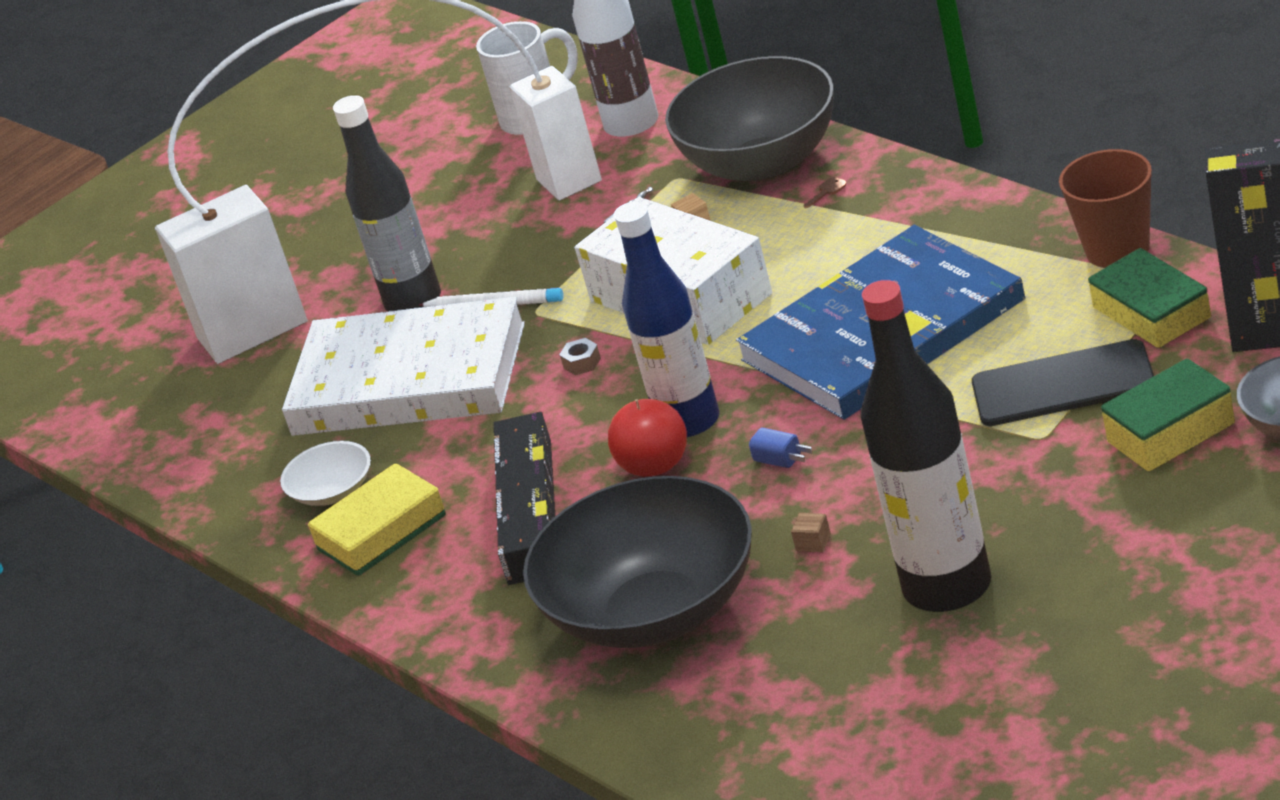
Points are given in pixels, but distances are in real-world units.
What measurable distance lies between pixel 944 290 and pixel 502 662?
56.9 cm

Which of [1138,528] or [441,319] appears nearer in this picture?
[1138,528]

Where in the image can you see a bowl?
(640, 561)

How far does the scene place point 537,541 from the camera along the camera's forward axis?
2.721 metres

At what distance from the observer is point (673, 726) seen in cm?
258.5

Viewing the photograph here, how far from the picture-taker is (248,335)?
317.1cm

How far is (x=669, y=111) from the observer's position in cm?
322.7

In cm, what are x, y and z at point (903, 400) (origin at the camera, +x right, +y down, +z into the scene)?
(20.8, 0.0, 250.8)

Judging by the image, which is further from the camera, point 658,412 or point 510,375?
point 510,375

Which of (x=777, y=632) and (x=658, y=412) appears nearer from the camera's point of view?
(x=777, y=632)

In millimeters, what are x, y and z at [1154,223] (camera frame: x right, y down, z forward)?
(737, -253, 4544)

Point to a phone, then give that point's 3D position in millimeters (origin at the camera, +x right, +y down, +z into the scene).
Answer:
[1060,382], at (373, -16, 2816)

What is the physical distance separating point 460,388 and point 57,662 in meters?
1.510

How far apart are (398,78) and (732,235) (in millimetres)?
677

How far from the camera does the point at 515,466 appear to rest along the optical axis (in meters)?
2.858

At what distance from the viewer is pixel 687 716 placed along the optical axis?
259.1 centimetres

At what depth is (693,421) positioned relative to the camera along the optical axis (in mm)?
2886

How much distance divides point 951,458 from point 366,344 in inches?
29.64

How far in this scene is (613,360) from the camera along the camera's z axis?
118.89 inches
